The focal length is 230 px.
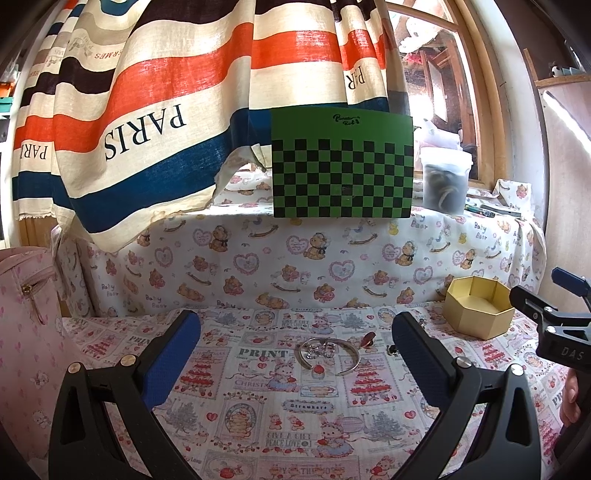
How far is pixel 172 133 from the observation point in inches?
9.41

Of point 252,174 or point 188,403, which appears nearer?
point 188,403

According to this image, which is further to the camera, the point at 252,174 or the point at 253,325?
the point at 252,174

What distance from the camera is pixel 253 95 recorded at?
30.4 centimetres

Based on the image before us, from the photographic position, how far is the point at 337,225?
11.37 inches

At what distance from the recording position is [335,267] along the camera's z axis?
0.308 m

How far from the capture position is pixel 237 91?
0.734 feet

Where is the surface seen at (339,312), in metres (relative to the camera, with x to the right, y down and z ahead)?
(0.066, 0.094, 0.313)

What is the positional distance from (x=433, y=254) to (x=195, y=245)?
1.154 feet

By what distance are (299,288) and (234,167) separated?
0.185 metres

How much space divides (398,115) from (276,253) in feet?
0.784

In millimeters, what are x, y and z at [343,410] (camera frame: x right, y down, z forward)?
(43, 144, 158)

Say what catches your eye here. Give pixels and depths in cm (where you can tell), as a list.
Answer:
- small red ring [368, 339]
- gold box [478, 306]
- striped curtain [166, 110]: 22.0 cm
- desk [258, 424]: 14.4 cm
- silver bangle [328, 354]

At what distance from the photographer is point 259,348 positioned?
0.785ft

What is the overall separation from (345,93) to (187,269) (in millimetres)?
390

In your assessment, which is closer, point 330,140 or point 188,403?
point 188,403

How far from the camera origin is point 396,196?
0.253m

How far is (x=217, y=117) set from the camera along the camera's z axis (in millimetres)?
269
